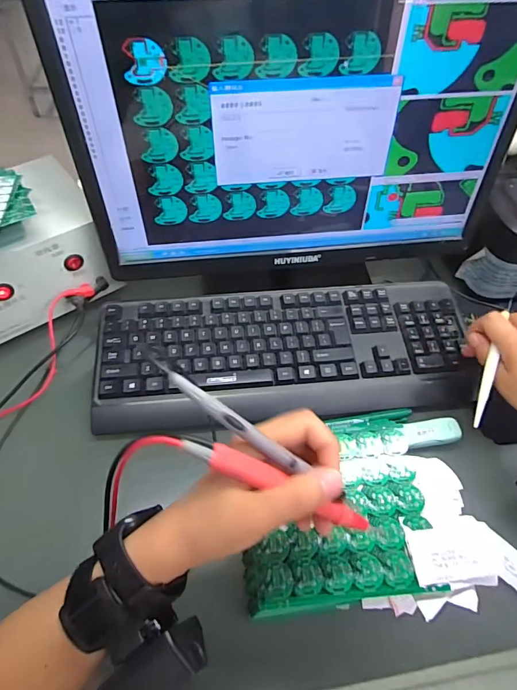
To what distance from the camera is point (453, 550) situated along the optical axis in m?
0.28

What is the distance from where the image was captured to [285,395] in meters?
0.45

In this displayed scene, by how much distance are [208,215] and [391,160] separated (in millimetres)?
201

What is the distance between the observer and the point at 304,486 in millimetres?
235

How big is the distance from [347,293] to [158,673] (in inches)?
16.41

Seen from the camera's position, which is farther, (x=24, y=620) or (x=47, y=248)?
(x=47, y=248)

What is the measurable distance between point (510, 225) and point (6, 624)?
1.964 feet

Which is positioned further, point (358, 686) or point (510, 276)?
point (510, 276)

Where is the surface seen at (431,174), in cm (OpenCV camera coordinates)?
(18.8, -18.4, 44.6)

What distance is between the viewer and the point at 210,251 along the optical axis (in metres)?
0.48

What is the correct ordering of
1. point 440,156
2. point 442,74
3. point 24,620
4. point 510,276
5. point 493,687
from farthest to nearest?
point 510,276 → point 440,156 → point 442,74 → point 493,687 → point 24,620

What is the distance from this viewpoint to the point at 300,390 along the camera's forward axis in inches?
17.79

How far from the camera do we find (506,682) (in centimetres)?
32.3

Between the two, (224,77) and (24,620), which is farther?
(224,77)

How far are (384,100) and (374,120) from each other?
18 millimetres

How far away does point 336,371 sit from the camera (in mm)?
459

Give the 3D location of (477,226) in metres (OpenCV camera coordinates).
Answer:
(0.270, -0.146, 0.508)

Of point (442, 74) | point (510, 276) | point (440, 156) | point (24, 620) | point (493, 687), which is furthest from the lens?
point (510, 276)

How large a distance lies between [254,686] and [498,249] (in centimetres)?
51.6

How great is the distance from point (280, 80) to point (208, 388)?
0.30m

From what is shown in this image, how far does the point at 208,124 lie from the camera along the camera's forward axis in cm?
38.1

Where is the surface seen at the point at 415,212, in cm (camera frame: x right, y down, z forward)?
(18.0, -15.2, 47.5)

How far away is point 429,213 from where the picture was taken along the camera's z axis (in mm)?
478
